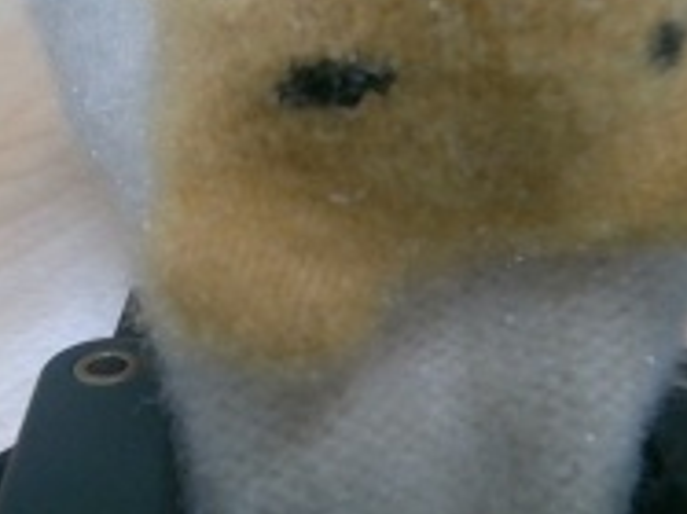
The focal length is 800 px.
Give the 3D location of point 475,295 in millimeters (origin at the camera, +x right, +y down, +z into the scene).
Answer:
(10, 3, 63)

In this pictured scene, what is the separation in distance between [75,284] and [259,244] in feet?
0.458

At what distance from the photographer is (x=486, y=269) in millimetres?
63

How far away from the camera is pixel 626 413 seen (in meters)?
0.067

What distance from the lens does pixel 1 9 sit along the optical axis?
205 mm

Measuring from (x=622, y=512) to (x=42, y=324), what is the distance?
14.8cm

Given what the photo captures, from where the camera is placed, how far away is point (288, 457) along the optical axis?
2.54 inches

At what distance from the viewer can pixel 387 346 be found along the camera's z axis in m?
0.063

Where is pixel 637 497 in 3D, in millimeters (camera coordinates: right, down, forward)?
(25, 21, 70)

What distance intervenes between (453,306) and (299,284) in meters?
0.012

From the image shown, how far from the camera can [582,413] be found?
6.5 centimetres

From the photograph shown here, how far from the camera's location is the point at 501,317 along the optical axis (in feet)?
0.207

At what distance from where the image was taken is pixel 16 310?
0.600ft

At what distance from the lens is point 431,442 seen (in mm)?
64

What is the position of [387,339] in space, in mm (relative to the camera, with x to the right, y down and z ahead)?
(3, 7, 63)
